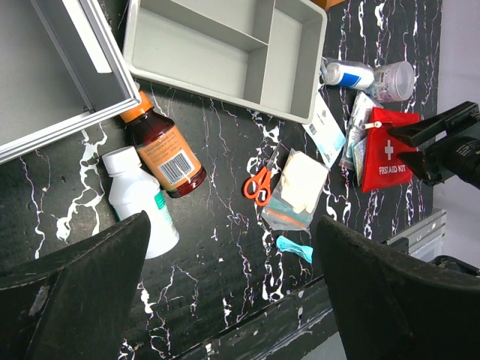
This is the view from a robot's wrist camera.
(1) how far is the red fabric pouch away from the gripper tips
Solution: 0.448 m
(2) What forward advance puts the fingertips level with the white bottle at 136,193?
Solution: 0.072 m
(3) how much do we shift the wrist sideways to center the fingers on the white bottle at 136,193
Solution: left: 0.083 m
